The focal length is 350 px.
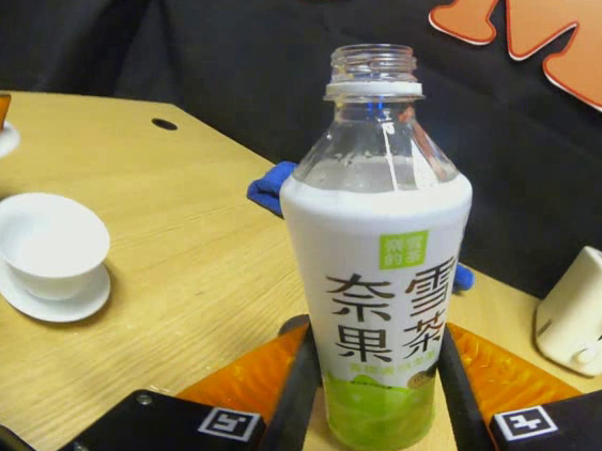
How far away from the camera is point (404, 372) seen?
10.5 centimetres

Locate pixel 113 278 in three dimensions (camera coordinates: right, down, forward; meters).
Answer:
(-0.140, 0.048, 0.225)

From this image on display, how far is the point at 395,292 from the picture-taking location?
8.7cm

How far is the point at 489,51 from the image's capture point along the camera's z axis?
15.43 inches

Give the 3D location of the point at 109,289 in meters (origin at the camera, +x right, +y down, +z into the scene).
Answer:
(-0.133, 0.053, 0.206)

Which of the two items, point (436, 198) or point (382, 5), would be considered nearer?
point (436, 198)

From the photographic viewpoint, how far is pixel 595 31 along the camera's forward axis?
0.949 feet

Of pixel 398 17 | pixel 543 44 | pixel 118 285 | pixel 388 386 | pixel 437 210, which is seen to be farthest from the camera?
pixel 398 17

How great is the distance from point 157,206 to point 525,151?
49.6 cm

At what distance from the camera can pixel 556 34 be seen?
0.326 metres

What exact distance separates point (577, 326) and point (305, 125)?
0.543 metres

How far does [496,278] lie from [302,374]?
50.5cm

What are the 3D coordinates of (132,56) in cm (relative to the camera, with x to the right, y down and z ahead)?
(-46.8, -46.1, 71.0)

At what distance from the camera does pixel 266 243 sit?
37.8 centimetres

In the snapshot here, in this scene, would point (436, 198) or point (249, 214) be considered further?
point (249, 214)

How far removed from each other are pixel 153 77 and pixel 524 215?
2.752 feet

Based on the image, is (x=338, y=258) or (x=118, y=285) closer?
(x=338, y=258)

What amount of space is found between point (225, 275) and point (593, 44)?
1.981 feet

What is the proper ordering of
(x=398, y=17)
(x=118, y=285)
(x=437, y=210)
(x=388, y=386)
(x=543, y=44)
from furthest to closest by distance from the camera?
(x=398, y=17) > (x=543, y=44) > (x=118, y=285) > (x=388, y=386) > (x=437, y=210)

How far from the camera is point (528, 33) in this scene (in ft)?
1.147

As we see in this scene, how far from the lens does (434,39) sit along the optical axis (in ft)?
1.398

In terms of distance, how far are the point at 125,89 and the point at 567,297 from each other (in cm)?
101.9

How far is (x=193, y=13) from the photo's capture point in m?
0.612
